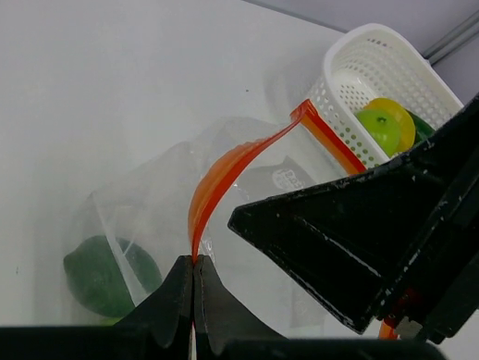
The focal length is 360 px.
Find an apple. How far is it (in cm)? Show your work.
Position in the image: (381, 125)
Edges: (367, 109), (398, 145)
Size in the image = sqrt((398 - 367)^2 + (145 - 109)^2) = 48 px
Physical size ≈ 6.2 cm
Depth = focal length * physical size / size in the image = 360 * 6.2 / 48 = 46.5 cm
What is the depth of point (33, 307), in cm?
31.1
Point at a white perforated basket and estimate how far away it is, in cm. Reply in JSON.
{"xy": [373, 63], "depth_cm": 58.1}
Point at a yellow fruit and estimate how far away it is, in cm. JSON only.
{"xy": [385, 105], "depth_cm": 52.4}
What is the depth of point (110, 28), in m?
0.448
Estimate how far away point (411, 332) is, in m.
0.131
